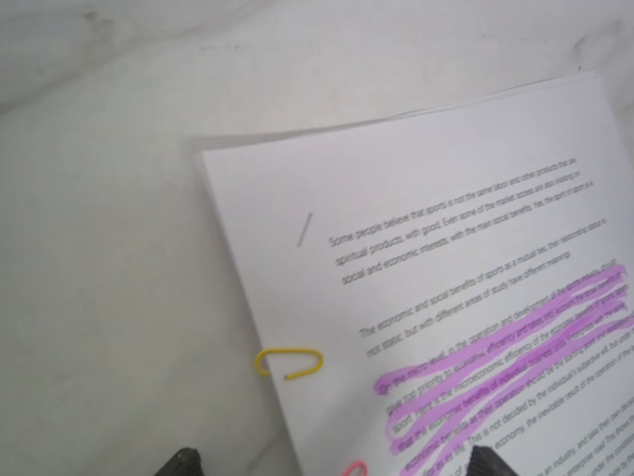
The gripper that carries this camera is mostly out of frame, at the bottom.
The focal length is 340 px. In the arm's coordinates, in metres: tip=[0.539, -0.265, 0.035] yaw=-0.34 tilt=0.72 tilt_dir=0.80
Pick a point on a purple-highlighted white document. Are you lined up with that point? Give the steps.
Purple-highlighted white document: at (453, 199)
Spot straight below the gripper: (311, 448)
Offset right in the image ≈ 0.059 m
Offset up in the image ≈ 0.082 m
Image right, in the arm's axes = (cos(yaw), sin(yaw)) = (cos(-0.34), sin(-0.34)) = (0.943, -0.333)
Image up, in the arm's axes = (-sin(yaw), cos(yaw)) = (0.333, 0.943)
Move = offset right * image right + offset up * image up = 0.059 * (0.943, -0.333) + 0.082 * (0.333, 0.943) = (0.083, 0.058) m
Goal = tip + move = (0.539, -0.265) + (0.083, 0.058) = (0.622, -0.207) m
Length of the move = sqrt(0.083^2 + 0.058^2) = 0.101 m
Lined up (within 0.02 m)? 0.101 >= 0.02, so no
